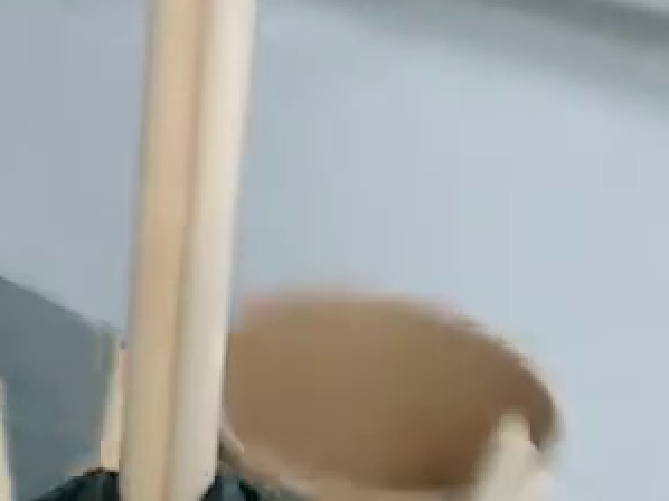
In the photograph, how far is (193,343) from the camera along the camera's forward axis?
0.380 ft

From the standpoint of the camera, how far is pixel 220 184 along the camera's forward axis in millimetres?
113

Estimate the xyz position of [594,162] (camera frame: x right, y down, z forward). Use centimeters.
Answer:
(9.9, -3.4, 40.2)

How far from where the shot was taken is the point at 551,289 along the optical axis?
0.421 metres

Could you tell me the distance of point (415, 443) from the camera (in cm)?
22.5

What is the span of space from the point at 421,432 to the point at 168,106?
0.430 feet

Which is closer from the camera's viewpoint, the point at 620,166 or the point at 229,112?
the point at 229,112

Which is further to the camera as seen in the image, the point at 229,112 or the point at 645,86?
the point at 645,86

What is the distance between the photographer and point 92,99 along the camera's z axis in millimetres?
502

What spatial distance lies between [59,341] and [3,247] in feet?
0.266

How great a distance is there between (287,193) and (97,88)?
116mm

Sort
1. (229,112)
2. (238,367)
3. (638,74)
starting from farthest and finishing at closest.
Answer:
(638,74) > (238,367) > (229,112)

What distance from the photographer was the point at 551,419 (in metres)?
0.193

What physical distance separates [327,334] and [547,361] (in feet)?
0.745

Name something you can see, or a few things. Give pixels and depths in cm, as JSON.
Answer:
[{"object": "top paper cup", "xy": [388, 412], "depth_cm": 22.7}]

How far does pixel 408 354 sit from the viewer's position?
22.3cm

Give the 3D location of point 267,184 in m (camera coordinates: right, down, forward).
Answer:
(-0.031, -0.031, 0.469)

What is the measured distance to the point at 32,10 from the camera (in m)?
0.505
